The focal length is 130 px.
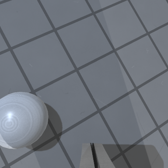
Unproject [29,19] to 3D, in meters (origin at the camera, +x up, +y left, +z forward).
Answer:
(0.064, 0.054, 0.123)

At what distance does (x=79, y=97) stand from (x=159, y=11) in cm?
13.8

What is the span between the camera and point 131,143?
0.125m

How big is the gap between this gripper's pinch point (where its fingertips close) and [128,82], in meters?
0.073

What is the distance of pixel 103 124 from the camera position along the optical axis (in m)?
0.122

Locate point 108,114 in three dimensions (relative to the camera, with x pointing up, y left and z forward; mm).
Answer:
(-29, -24, 125)

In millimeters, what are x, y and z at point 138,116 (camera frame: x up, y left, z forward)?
(-33, -55, 129)

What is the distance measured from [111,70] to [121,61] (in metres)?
0.015

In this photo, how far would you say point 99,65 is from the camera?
0.424 feet

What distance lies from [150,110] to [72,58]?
96 mm

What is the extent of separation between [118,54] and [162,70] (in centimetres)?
5.3

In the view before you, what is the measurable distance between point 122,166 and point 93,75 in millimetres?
92

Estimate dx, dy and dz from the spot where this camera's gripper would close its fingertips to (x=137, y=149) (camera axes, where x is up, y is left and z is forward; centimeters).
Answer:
(-1.0, -4.6, 1.7)

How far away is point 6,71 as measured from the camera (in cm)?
11.4

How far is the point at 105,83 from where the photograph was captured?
0.420ft

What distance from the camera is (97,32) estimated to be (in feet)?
0.437

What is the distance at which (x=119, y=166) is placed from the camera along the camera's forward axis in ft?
0.394

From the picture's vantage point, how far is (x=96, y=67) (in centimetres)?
12.8

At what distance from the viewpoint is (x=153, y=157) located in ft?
0.415

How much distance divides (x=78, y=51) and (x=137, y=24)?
0.074 meters
